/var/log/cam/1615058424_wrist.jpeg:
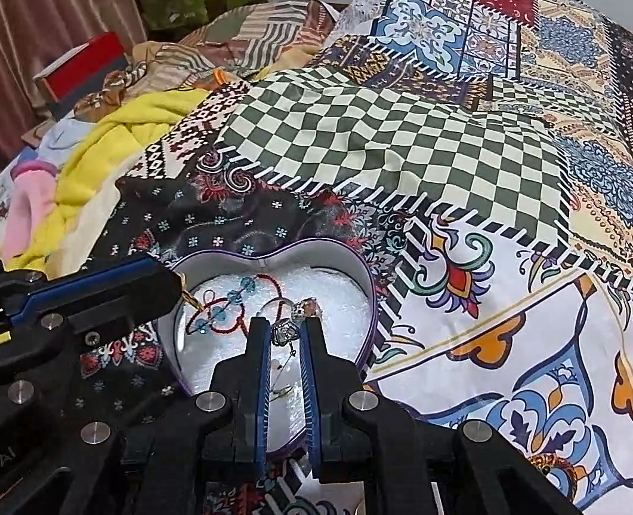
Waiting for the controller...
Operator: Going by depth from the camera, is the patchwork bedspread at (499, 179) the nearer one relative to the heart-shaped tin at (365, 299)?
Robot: No
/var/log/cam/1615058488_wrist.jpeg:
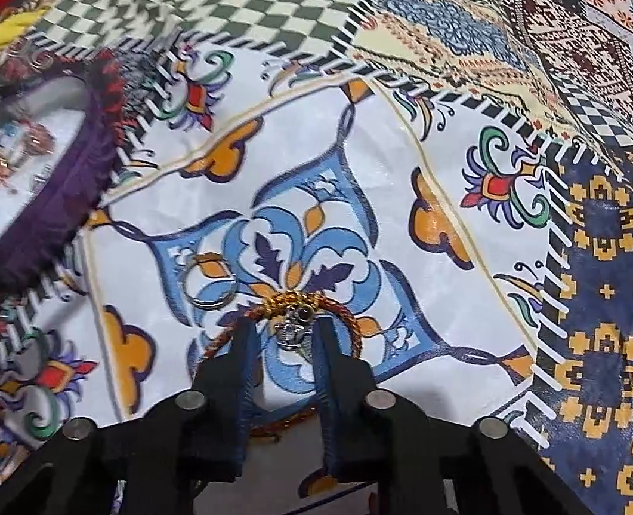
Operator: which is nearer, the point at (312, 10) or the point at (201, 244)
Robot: The point at (201, 244)
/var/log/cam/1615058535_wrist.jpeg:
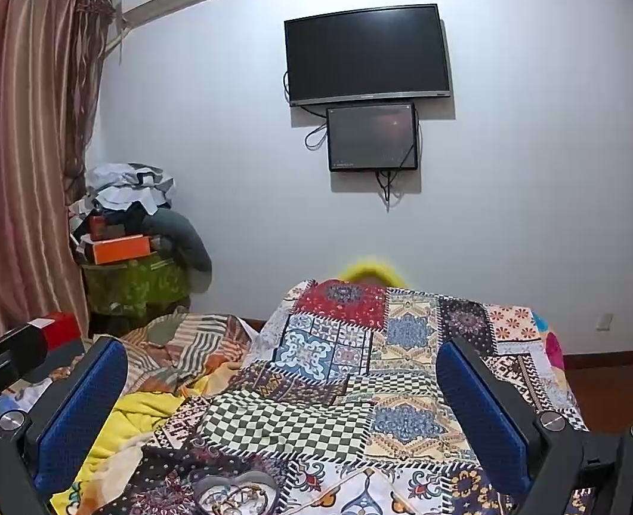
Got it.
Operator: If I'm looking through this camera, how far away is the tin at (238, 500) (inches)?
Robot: 14.2 in
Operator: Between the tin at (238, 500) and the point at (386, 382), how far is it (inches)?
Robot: 17.0 in
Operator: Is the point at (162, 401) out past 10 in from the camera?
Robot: Yes
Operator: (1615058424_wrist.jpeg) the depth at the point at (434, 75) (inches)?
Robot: 16.3 in
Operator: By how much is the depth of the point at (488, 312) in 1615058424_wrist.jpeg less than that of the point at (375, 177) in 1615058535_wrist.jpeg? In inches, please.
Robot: 57.4 in
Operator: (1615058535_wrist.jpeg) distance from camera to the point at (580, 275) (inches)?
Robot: 56.4 in
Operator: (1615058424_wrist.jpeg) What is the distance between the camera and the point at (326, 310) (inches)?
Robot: 6.5 in
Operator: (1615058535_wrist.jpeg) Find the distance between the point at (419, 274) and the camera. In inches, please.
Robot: 65.8 in
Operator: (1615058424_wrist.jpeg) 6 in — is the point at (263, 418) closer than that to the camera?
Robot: Yes
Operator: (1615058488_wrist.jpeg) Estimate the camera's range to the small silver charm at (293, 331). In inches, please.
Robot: 5.1 in
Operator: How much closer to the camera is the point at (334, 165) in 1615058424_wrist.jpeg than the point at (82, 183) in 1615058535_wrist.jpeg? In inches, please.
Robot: 65.5 in
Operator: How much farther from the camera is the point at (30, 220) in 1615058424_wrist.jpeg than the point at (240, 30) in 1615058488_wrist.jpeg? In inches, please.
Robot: 12.3 in
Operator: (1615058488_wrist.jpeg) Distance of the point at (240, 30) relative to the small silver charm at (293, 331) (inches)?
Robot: 5.8 in
